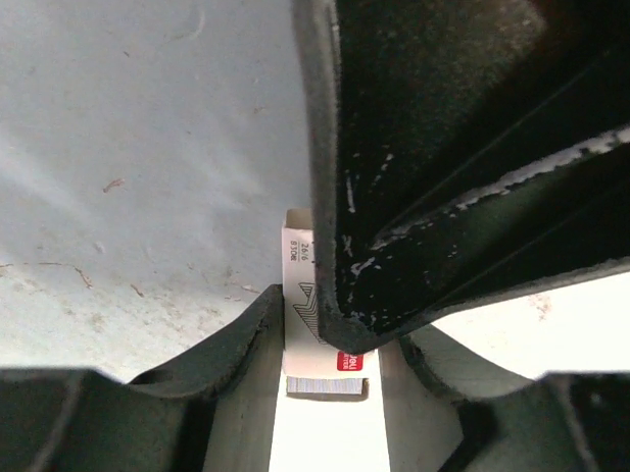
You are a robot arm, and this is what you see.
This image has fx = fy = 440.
depth of the staple box seen at x=302, y=284
Roughly is fine. Tell me briefly.
Close to 13 cm.

Next, the distance between the staple box seen at x=302, y=284 and the spot at x=340, y=43. Roughly is fine. Tell me briefly.
Around 9 cm.

Which is further off, the spot at x=340, y=43 or the spot at x=324, y=283? Tell me briefly.
The spot at x=324, y=283.

What's the distance from my viewpoint to the spot at x=467, y=28? Roughly is fine. Tell me briefly.
That's 5 cm.

Estimate how far from the lens the spot at x=23, y=150 is. Roughly is fine. Tell me briefly.
Close to 14 cm.

Need depth of the spot at x=240, y=94 from the camera. Roughly is fine. Tell me briefly.
Close to 13 cm.

distance from the spot at x=324, y=283 to the spot at x=467, y=28? Roughly is fine. Tell me briefly.
It's about 5 cm.

